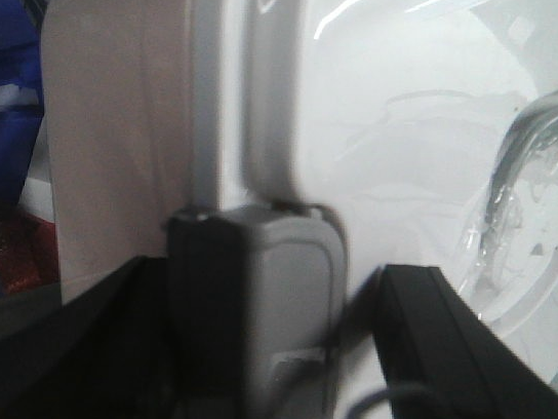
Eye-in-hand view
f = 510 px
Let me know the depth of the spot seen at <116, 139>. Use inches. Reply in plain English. Its depth is about 4.1 inches.
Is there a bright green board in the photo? No, there is no bright green board in the photo.
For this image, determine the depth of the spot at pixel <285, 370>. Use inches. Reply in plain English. Depth: 3.8 inches.
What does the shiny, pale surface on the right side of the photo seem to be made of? It seems to be made of smooth plastic.
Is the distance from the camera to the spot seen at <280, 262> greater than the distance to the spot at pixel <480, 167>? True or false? False.
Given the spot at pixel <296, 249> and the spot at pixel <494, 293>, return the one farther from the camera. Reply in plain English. It's the spot at pixel <494, 293>.
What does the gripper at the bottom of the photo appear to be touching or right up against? It appears to be right up against a dark grey, blocky piece on the edge of a whitish object.
